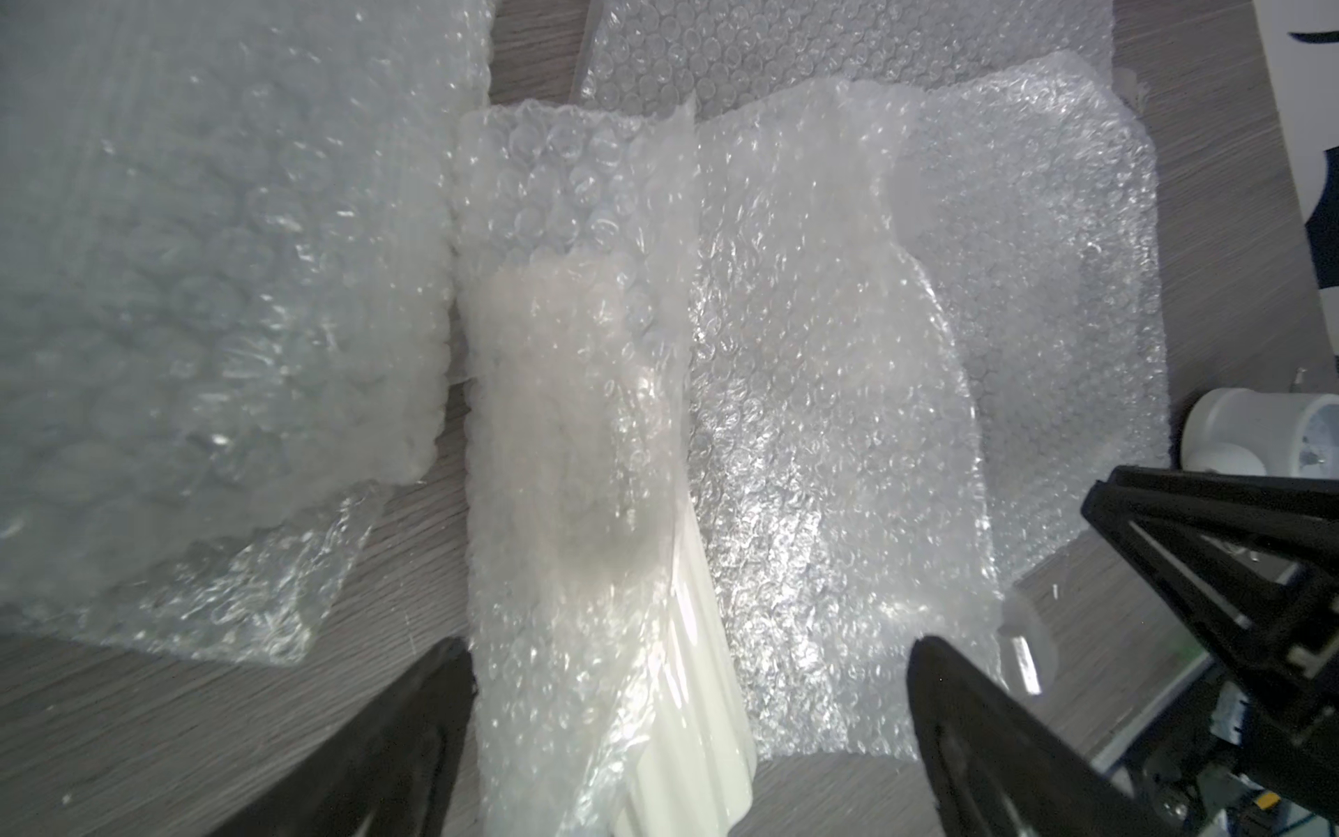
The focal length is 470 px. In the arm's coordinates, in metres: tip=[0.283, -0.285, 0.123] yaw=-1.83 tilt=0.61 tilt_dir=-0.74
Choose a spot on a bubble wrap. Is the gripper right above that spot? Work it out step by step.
Bubble wrap: at (727, 50)
Going straight down, the gripper lands at: (631, 591)
Gap right in the image ≈ 0.051 m
Gap up in the image ≈ 0.202 m
Image right, in the arm's axes = (cos(yaw), sin(yaw)) = (cos(-1.83), sin(-1.83)) = (-0.256, -0.967)
Image up, in the arm's axes = (-sin(yaw), cos(yaw)) = (0.967, -0.256)
Move = gap right × image right + gap up × image up = 0.051 × (-0.256, -0.967) + 0.202 × (0.967, -0.256) = (0.182, -0.101) m
Goal = tip + move = (0.283, -0.285) + (0.182, -0.101) = (0.465, -0.386) m
Length of the move = √(0.182² + (-0.101)²) = 0.208 m
Lined up (within 0.02 m)? 0.208 ≥ 0.02, so no
